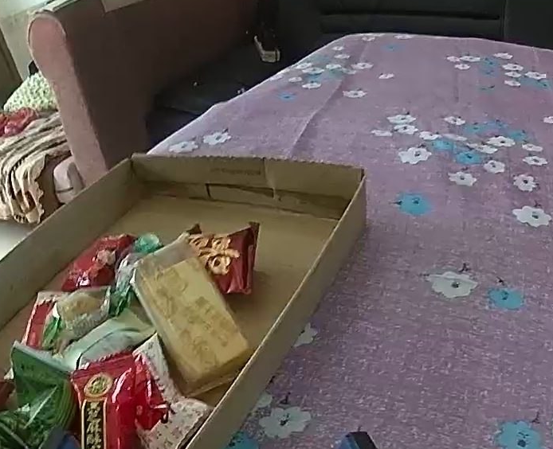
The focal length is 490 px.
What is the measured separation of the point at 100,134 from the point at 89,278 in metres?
1.147

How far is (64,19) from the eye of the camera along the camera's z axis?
1126 millimetres

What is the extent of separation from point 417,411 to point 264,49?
5.140 ft

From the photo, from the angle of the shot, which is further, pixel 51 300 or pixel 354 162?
pixel 354 162

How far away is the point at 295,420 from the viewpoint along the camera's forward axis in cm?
20.2

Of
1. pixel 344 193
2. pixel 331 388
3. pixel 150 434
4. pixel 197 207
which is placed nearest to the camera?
pixel 150 434

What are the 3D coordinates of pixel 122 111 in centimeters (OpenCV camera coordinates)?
(-43.6, -34.2, 135.9)

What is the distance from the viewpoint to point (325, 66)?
1.988 feet

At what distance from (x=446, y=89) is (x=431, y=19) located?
998mm

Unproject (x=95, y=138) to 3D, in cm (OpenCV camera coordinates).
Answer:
(-50.8, -25.9, 133.0)

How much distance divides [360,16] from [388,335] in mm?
1423

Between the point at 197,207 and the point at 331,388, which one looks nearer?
the point at 331,388

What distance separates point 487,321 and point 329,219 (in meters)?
0.127

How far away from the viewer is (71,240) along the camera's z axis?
0.339 metres

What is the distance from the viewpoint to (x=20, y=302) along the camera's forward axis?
0.980ft

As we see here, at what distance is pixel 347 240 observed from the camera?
11.05 inches

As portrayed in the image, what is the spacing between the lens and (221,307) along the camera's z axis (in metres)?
0.237

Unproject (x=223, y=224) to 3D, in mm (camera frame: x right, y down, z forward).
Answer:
(-36, 0, 337)

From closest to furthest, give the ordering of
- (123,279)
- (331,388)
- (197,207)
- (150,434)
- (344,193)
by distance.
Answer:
1. (150,434)
2. (331,388)
3. (123,279)
4. (344,193)
5. (197,207)

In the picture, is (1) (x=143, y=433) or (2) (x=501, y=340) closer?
(1) (x=143, y=433)

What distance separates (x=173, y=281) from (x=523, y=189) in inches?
9.82

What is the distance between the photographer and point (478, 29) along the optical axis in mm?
1268

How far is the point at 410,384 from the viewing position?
0.208 m
